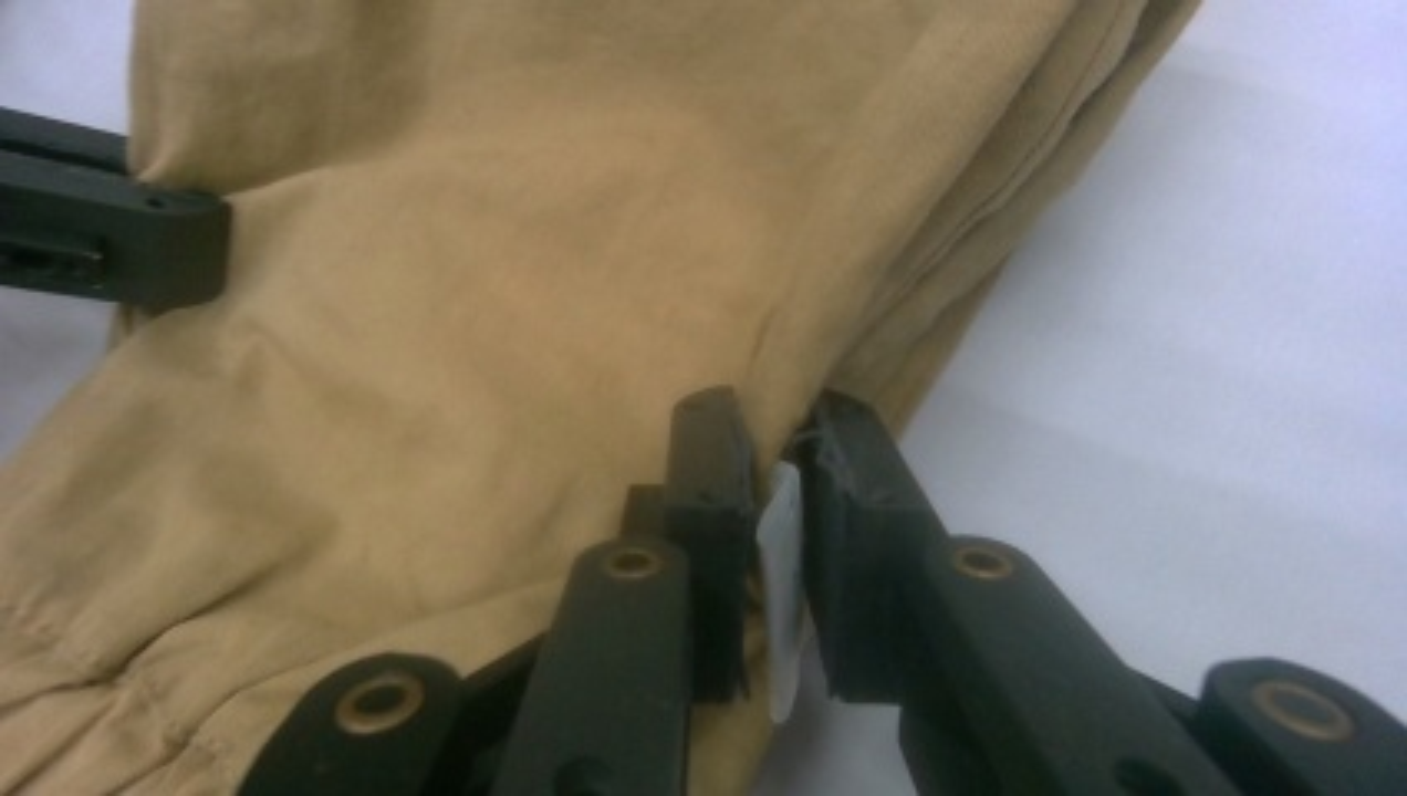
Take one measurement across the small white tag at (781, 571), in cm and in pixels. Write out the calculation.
Physical span ≈ 3.0 cm
Opposite edges: (777, 466), (788, 717)
Span in pixels = √((788 - 777)² + (717 - 466)²) = 251 px
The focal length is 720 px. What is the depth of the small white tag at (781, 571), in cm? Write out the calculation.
Distance = focal length × physical span / span in pixels = 720 × 3.0 / 251 = 8.6 cm
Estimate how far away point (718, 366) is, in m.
0.099
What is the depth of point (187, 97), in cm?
11.7
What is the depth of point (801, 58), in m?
0.104
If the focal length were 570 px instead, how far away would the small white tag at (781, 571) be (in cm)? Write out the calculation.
Distance = focal length × physical span / span in pixels = 570 × 3.0 / 251 = 6.8 cm
